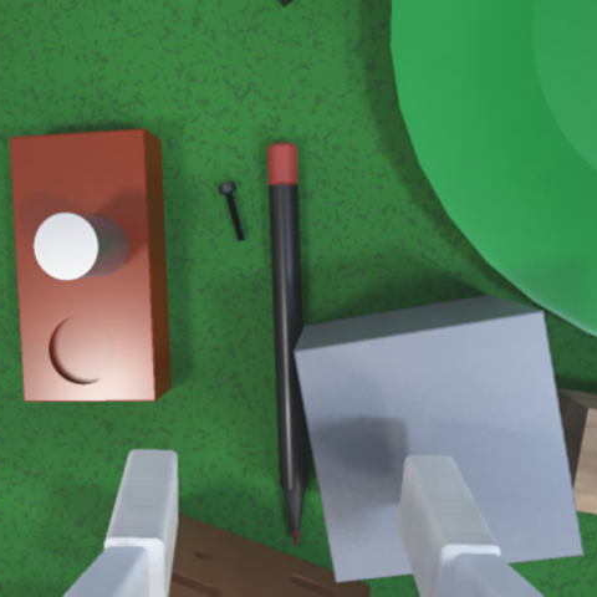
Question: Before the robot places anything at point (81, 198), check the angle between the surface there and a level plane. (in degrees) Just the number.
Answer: 0

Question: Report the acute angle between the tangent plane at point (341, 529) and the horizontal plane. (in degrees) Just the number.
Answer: 0

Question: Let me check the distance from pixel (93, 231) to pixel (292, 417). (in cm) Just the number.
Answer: 9.1

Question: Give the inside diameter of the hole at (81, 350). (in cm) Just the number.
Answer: 2.3

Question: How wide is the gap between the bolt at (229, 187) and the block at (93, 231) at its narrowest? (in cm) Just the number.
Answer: 2.0

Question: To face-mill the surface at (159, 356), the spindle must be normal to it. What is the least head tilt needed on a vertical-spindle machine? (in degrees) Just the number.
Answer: 89

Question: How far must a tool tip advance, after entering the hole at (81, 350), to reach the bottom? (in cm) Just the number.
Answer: 0.4

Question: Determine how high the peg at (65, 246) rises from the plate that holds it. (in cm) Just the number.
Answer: 3.0

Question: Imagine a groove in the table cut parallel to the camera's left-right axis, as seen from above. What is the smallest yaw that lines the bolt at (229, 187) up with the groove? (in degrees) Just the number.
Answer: 75

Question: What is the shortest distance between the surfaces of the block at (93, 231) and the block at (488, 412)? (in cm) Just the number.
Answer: 4.8

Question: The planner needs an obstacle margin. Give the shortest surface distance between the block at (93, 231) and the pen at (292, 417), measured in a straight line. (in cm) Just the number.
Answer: 3.7

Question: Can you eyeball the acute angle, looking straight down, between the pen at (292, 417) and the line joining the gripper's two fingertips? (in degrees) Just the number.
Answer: 87

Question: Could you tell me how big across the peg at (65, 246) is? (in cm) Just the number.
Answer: 1.9

